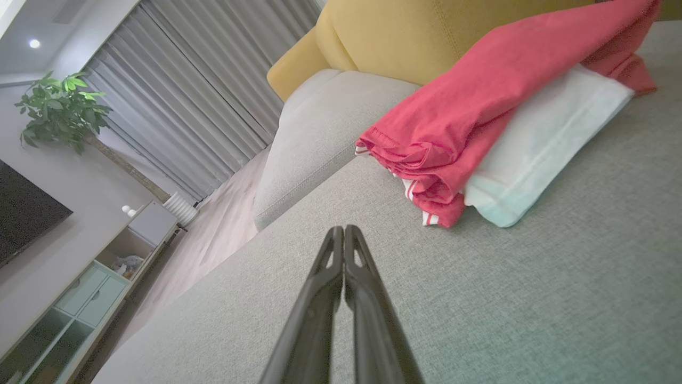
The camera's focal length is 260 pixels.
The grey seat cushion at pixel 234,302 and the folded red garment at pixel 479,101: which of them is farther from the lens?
Farther: the grey seat cushion
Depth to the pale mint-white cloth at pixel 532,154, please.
It's 17.5 cm away.
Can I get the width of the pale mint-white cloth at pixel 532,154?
About 4.8 cm across.
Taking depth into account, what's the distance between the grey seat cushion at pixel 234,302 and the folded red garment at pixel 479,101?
Looks like 31.8 cm.
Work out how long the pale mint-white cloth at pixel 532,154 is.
Maybe 12.4 cm.
